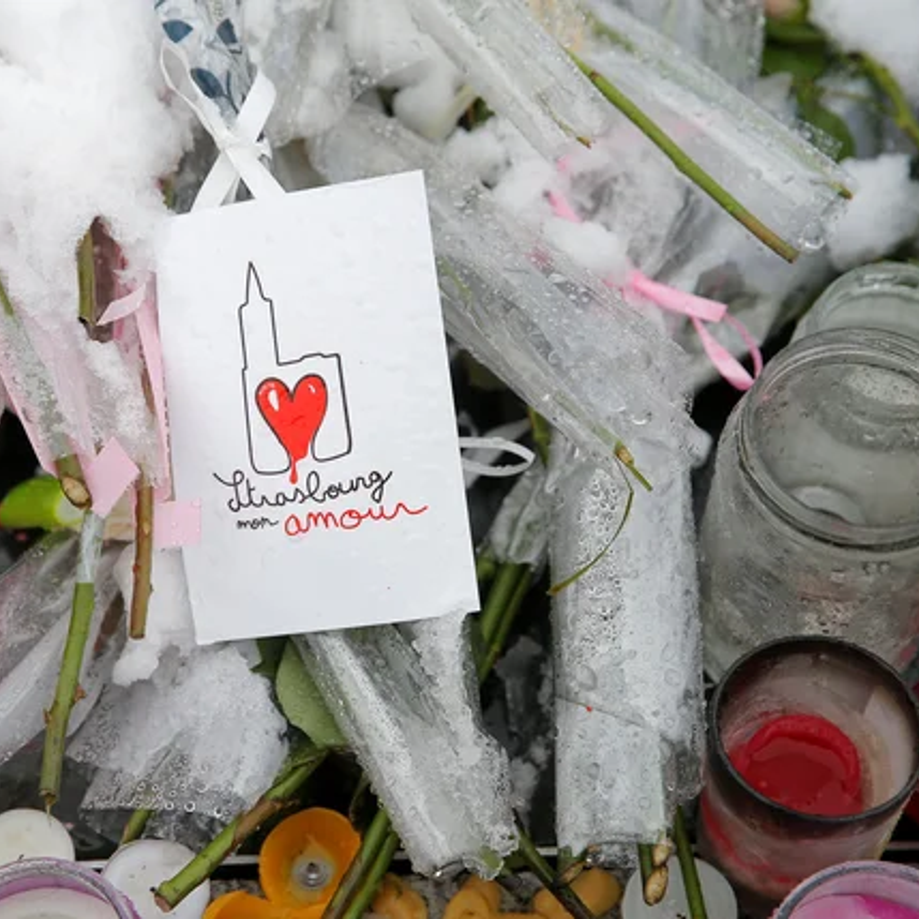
Q1. Can the hand, opened 23 cm, get around the white paper card?
A1. yes

Q2. What's the overall length of the white paper card?
A2. 14.4 cm

Q3. How far does the camera sit from the glass candle jar @ <840, 498>?
A3. 87.4 cm

